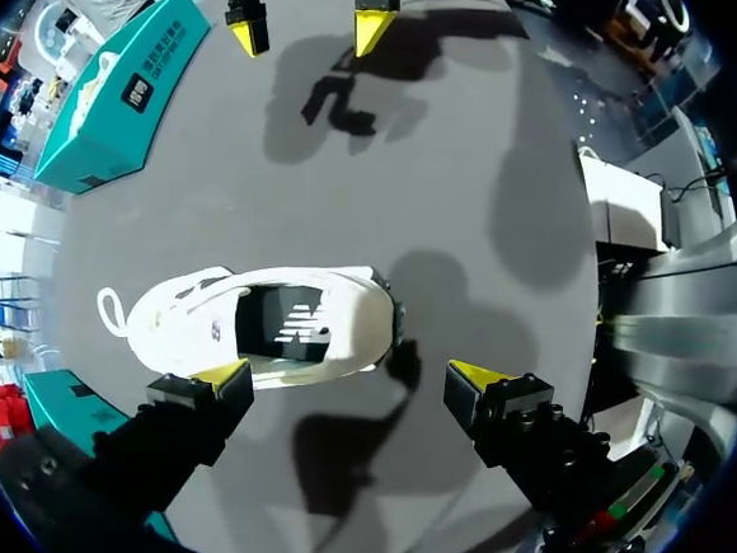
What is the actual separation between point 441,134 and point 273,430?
36.2 centimetres

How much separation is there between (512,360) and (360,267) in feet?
0.576

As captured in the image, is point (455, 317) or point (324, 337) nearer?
point (324, 337)

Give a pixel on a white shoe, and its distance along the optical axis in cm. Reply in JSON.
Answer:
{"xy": [257, 327], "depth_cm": 20.6}

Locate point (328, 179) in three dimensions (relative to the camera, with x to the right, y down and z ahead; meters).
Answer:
(-0.040, -0.097, 0.256)

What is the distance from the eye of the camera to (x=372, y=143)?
0.255 meters

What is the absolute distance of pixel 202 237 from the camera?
10.29 inches

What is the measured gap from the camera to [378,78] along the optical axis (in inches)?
10.29

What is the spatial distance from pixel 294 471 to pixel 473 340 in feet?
0.782

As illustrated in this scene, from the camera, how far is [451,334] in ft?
0.774

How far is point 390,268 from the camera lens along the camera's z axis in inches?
9.63

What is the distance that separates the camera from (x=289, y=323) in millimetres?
204

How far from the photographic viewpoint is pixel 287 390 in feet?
0.795

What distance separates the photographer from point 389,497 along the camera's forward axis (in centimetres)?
22.4

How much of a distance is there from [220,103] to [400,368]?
0.403 m

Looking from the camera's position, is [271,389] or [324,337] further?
[271,389]

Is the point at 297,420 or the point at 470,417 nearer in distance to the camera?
the point at 470,417

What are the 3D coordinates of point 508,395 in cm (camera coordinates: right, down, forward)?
(4.1, 3.5, 6.5)
